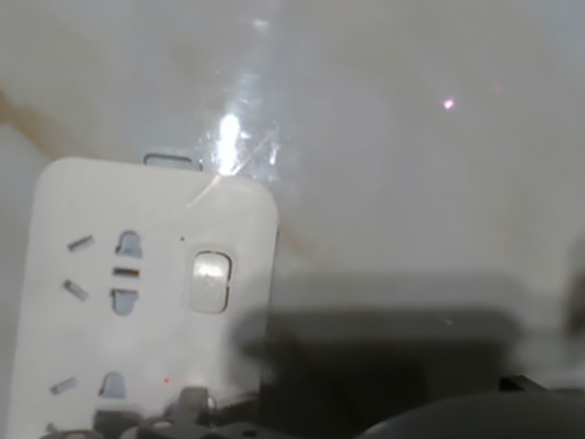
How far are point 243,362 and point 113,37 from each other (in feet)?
0.383

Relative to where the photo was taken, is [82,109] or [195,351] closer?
[195,351]

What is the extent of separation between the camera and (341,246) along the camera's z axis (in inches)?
9.05

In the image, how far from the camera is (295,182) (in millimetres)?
229

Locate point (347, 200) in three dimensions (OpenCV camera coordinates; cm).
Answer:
(1.9, -0.7, 23.1)

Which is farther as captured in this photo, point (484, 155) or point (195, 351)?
point (484, 155)

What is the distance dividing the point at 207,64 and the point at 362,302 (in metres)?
0.096

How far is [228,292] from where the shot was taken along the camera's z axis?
198mm

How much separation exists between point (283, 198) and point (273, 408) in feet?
0.233

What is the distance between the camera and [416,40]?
0.769ft

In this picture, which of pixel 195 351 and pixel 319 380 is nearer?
pixel 195 351

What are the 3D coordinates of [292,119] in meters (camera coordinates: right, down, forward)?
(0.000, -0.034, 0.230)

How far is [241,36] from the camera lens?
0.753 feet

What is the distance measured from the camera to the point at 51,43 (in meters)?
0.224

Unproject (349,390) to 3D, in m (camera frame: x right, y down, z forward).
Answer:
(0.019, 0.058, 0.228)

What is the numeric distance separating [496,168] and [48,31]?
0.158m

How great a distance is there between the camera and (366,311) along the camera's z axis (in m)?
0.230

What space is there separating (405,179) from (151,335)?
100mm

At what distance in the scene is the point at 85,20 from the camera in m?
0.225

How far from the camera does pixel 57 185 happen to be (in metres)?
0.194

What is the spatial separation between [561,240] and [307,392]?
0.100 meters
